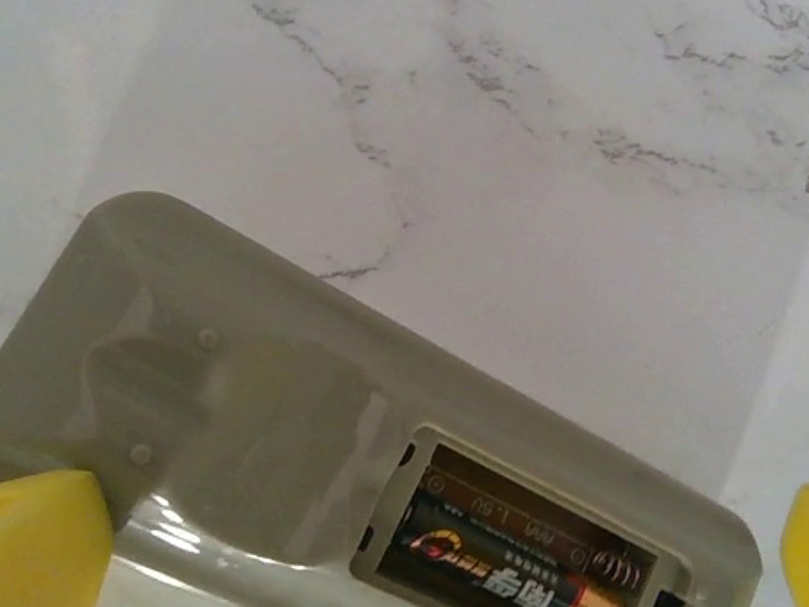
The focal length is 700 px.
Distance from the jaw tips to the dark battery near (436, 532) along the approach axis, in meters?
about 0.005 meters
